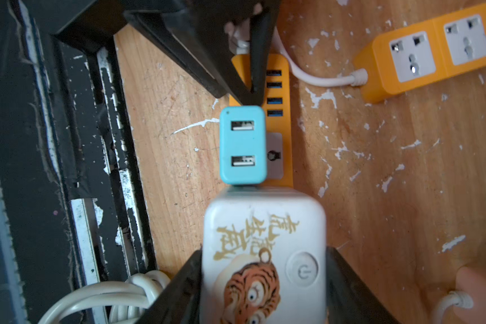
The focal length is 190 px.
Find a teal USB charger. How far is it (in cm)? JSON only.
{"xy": [243, 145], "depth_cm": 9.8}
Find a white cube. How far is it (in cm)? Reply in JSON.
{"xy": [263, 235], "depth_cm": 7.5}
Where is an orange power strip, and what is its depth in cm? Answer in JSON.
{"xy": [281, 102], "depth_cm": 16.5}
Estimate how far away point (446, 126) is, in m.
0.19
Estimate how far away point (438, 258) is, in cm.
19.4
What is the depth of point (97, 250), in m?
0.18
